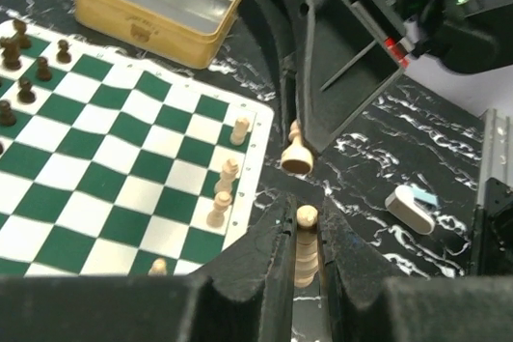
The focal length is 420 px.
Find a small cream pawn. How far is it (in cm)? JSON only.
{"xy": [295, 156], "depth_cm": 19.7}
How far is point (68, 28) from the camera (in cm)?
51.8
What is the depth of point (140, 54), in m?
0.536
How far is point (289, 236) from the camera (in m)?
0.102
